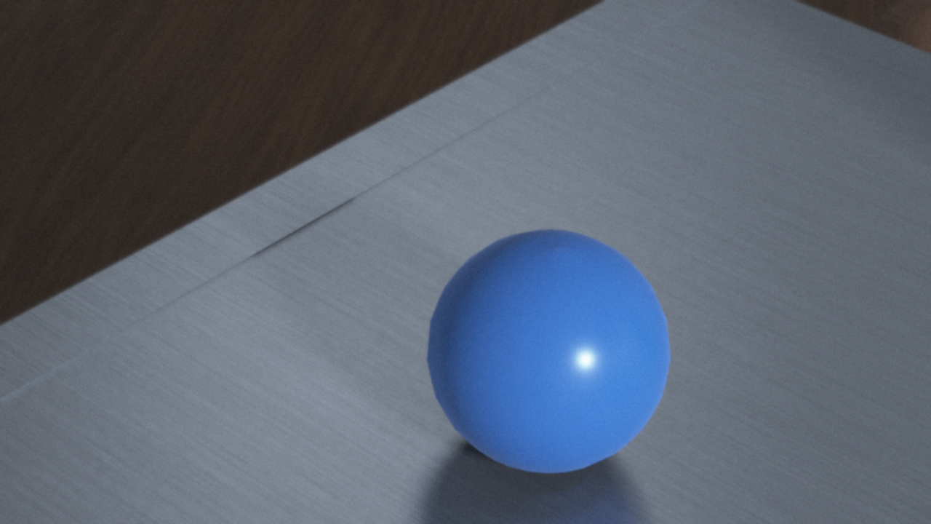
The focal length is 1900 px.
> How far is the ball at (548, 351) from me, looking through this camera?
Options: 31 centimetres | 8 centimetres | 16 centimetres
31 centimetres
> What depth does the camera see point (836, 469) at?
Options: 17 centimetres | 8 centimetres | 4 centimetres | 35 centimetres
35 centimetres
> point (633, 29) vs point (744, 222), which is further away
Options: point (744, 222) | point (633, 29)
point (633, 29)
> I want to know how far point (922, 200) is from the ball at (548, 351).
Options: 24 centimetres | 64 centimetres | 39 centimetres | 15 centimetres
15 centimetres
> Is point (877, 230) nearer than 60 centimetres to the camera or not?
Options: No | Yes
Yes
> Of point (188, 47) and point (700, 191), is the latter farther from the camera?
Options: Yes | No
No
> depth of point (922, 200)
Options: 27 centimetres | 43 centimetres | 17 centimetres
43 centimetres
